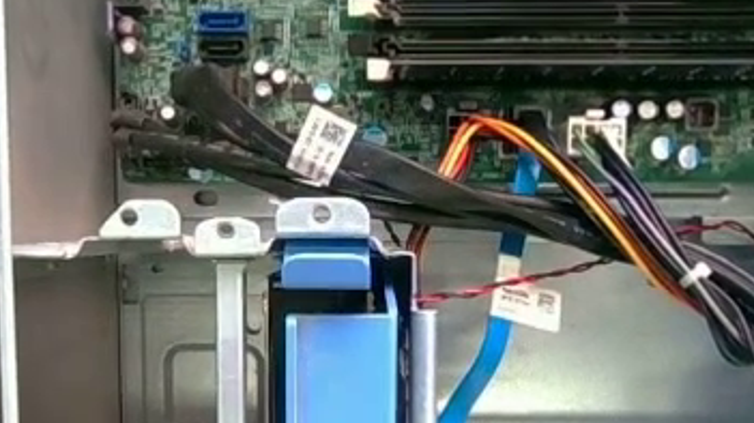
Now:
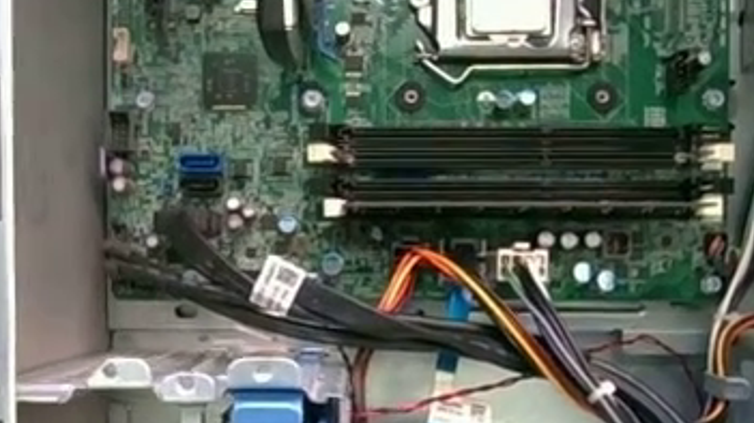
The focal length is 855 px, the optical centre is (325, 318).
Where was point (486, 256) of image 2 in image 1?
[553, 129]
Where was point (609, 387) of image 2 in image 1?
[704, 270]
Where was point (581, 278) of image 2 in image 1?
[659, 155]
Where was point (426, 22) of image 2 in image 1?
out of view
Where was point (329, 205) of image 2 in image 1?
[373, 66]
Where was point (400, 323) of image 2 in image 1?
[465, 191]
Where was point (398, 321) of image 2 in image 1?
[463, 189]
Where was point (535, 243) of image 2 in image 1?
[610, 113]
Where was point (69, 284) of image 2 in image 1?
[74, 155]
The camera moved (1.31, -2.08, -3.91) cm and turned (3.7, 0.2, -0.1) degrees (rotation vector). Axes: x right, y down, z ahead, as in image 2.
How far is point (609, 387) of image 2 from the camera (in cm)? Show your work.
Match in image 1: (704, 270)
Lens distortion: small
Corrected for the turn = (704, 270) rotated by (-3.7, -0.2, 0.1) degrees = (700, 326)
Parallax in x = 700 − 609 = 91 px
Pixels from centre = 700 − 325 = 375 px
Depth = (focal length × move right − pixels from centre × move ahead) ÷ parallax = (855 × 1.31 − 375 × (-3.91)) ÷ 91 = (1120.05 − (-1466.25)) ÷ 91 = 2586.3 ÷ 91 = 28.4 cm
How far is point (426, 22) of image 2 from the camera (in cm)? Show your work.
Match in image 1: out of view, so can't triangulate
Depth ≈ 33.0 cm
